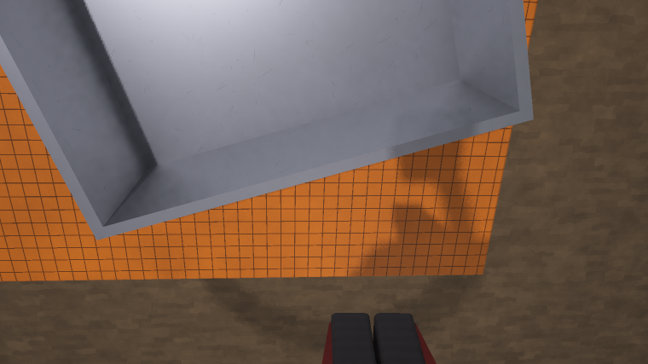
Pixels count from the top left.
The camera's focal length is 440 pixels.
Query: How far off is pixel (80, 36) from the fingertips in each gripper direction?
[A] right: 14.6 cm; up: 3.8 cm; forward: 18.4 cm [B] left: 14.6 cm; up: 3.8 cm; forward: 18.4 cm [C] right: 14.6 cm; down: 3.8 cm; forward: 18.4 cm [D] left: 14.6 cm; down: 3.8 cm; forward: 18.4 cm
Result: B
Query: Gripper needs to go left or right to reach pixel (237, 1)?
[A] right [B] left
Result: B
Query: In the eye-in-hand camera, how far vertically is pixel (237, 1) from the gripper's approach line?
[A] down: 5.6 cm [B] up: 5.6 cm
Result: B
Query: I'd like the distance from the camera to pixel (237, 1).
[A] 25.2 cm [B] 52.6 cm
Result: A
